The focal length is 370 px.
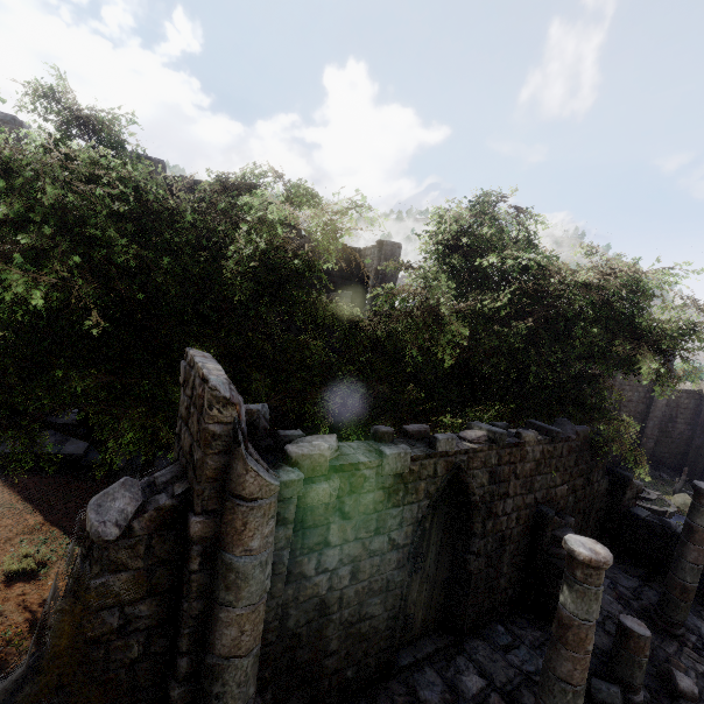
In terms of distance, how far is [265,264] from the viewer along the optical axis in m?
7.69

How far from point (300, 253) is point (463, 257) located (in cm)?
567

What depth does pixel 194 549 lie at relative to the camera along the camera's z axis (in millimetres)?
4202

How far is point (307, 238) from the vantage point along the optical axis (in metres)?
27.9

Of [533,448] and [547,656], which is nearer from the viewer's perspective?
[547,656]

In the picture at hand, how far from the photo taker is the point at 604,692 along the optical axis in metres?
7.60

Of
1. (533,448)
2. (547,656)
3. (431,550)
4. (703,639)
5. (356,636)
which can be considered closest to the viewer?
(547,656)

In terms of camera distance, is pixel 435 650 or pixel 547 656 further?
pixel 435 650

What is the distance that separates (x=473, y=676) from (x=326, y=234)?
9.08 meters

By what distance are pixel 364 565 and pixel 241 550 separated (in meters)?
2.91

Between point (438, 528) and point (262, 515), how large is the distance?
4.96 metres

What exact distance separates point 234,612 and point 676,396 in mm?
42404

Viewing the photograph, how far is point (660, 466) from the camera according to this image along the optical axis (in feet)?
113

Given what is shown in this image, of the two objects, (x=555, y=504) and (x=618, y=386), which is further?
(x=618, y=386)

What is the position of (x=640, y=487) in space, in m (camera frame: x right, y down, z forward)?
(10.20, 4.80, 13.40)

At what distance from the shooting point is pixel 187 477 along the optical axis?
4444mm

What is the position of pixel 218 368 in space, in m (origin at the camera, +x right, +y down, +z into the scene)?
(-1.57, 0.20, 4.38)

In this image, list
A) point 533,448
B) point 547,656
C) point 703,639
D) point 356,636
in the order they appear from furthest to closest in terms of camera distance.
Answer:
point 703,639 > point 533,448 > point 356,636 > point 547,656

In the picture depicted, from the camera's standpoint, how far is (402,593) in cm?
704

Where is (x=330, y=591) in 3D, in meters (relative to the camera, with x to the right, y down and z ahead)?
(-0.35, 3.82, 6.03)

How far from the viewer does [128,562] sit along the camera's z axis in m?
4.11

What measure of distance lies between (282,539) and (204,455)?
172cm

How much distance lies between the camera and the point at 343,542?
19.6 ft
